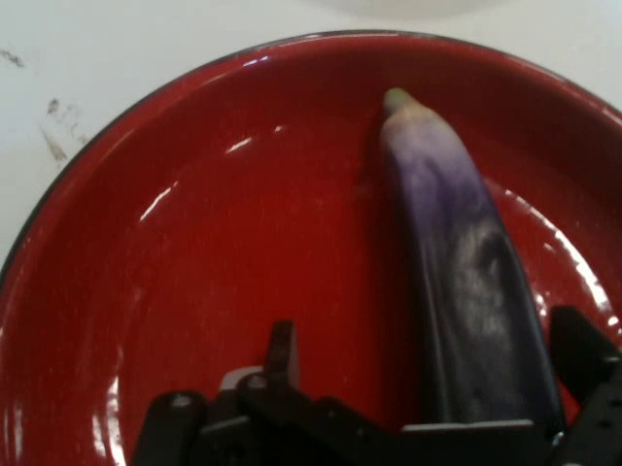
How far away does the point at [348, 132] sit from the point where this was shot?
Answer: 23.7 centimetres
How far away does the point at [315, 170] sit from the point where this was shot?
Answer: 23.3 centimetres
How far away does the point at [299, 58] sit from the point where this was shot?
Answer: 21.7 centimetres
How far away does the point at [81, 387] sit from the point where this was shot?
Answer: 18.7 centimetres
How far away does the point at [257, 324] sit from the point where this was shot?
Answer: 20.8 centimetres
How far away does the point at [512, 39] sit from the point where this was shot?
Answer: 26.6 centimetres
